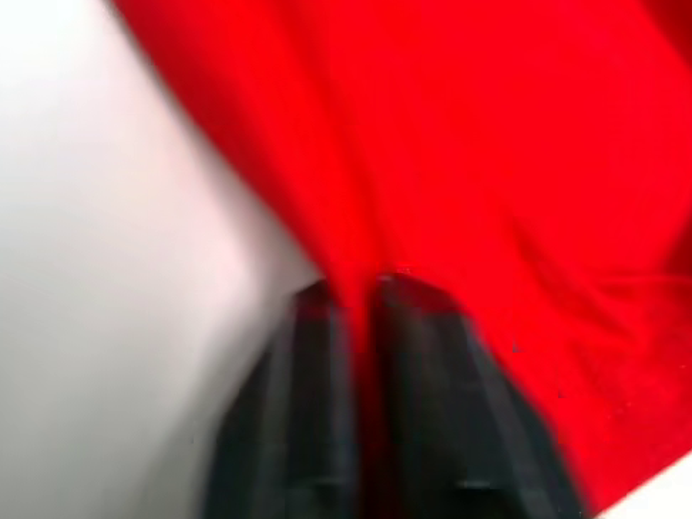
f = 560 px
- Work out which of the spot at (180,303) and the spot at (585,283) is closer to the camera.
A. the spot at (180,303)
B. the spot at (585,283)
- A.
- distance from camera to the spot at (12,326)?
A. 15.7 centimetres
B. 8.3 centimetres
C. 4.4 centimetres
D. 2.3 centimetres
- B.
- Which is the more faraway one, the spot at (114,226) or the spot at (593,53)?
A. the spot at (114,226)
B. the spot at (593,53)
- B.
